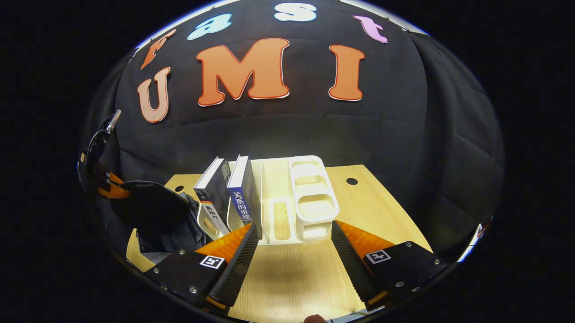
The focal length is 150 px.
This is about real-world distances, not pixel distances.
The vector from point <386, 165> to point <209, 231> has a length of 88.6cm.
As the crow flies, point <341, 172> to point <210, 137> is 64.0cm.
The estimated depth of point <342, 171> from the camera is 68.4cm.
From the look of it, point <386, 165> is 68.0cm from the camera.
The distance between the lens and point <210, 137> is 55.0cm.
